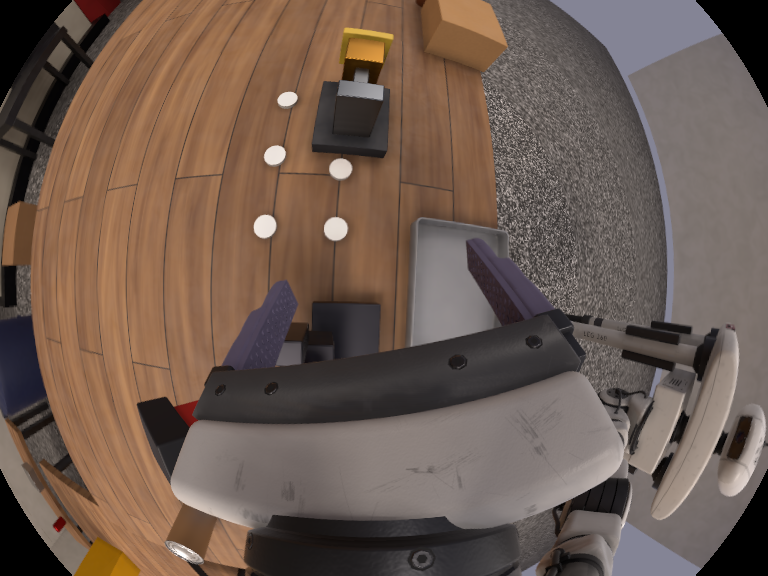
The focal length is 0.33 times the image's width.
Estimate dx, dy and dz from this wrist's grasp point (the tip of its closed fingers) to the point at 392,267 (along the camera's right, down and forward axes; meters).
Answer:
(0.018, -0.024, 0.253)

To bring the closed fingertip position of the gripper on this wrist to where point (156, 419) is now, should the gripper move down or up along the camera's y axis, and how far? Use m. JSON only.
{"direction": "down", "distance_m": 0.099}

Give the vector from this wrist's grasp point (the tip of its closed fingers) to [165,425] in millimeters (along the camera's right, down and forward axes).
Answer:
(-140, 100, -45)

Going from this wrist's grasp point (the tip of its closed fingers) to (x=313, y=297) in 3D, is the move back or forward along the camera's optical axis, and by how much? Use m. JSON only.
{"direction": "forward", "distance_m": 0.227}

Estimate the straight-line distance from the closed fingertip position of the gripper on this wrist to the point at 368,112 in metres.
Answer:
0.263

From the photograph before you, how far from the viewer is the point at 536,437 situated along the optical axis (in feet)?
0.119

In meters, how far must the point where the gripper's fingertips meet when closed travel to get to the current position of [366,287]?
0.246

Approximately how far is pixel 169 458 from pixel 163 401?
0.062 m

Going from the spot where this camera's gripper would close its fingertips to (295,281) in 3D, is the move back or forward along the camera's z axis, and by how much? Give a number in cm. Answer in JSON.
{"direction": "forward", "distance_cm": 22.0}

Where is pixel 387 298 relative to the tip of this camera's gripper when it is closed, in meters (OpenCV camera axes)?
(0.010, 0.025, 0.253)

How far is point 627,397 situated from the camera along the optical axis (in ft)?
1.138

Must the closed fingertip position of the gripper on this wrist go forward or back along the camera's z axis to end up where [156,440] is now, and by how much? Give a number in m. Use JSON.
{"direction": "back", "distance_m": 0.062}

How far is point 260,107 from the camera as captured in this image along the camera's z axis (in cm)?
33.8

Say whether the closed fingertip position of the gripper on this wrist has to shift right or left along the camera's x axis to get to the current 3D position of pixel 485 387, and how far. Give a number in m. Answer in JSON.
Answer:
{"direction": "right", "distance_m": 0.027}

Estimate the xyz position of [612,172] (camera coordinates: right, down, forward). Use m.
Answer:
(2.513, -1.270, 1.802)

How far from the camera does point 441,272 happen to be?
0.421 metres

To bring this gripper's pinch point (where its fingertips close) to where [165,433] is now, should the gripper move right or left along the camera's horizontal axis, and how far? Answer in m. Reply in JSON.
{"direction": "left", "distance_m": 0.133}

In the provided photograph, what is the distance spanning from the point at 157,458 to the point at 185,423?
4.5cm

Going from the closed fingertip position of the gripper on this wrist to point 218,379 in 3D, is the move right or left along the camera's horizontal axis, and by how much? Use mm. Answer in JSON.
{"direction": "left", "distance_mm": 50}

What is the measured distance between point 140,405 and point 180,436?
60 mm
